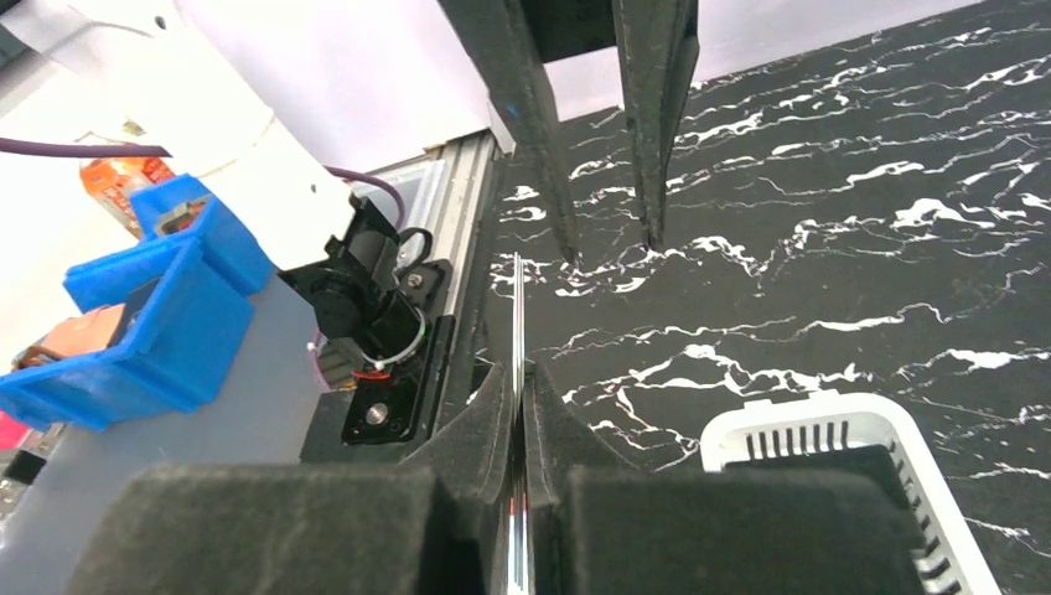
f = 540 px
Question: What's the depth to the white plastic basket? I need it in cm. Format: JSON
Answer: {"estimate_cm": 3}

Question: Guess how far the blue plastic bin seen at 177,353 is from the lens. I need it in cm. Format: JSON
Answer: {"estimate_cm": 53}

